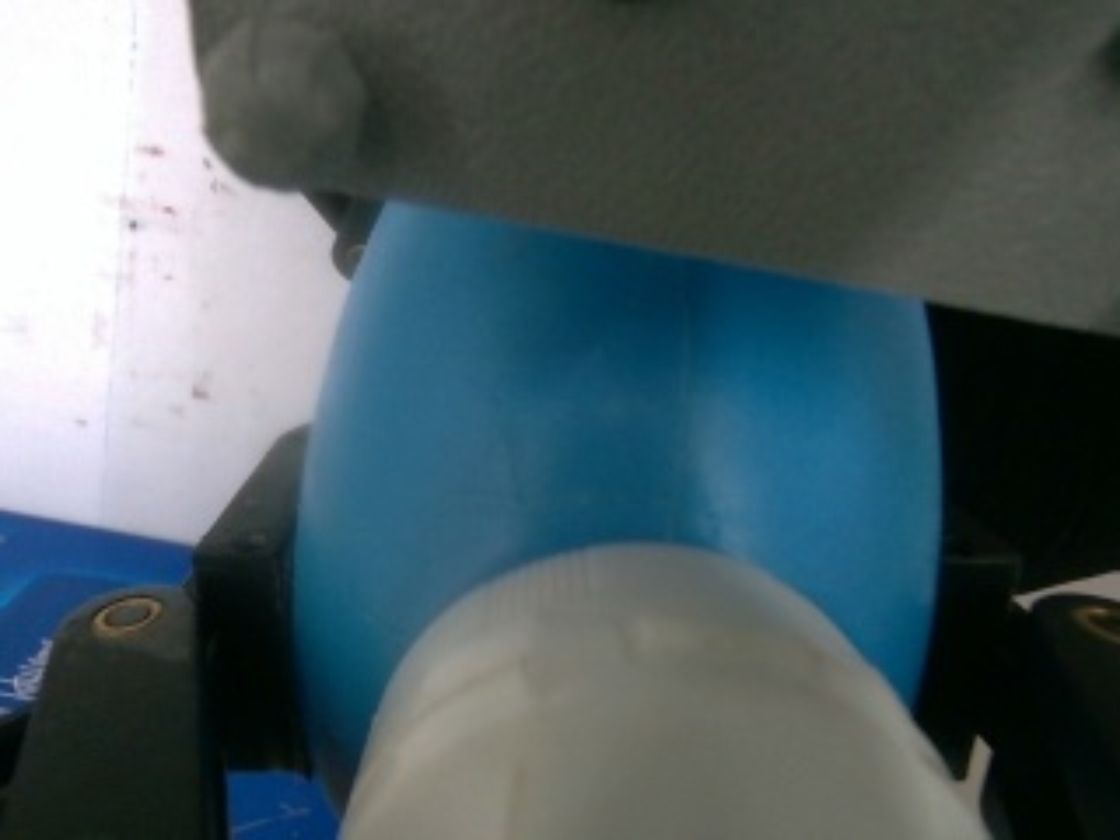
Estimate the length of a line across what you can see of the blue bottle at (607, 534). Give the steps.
True size ≈ 6.3 cm
Opposite edges: (302, 491), (933, 581)
Size in the image = sqrt((933 - 302)^2 + (581 - 491)^2) = 637 px
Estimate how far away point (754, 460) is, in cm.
6.6
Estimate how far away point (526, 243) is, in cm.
6.8
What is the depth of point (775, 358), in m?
0.066
